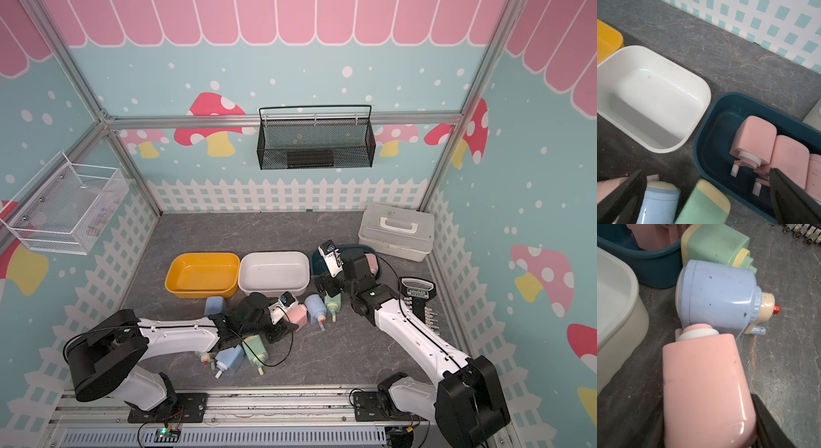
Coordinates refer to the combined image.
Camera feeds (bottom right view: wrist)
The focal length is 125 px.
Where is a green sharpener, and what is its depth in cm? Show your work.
Location: (717, 245)
Endpoints: (681, 242), (748, 250)
Apparent size = √((748 − 681)² + (250 − 242)²) = 67 px
Physical size ≈ 7.2 cm
Distance = focal length × physical size / apparent size = 125 × 7.2 / 67 = 13.4 cm
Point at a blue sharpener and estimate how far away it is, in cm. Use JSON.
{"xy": [717, 295], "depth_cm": 9.2}
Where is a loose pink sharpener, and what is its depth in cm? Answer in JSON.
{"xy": [706, 379], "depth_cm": 6.6}
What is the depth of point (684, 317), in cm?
10.2
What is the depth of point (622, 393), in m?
0.139
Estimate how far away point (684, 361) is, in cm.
7.0
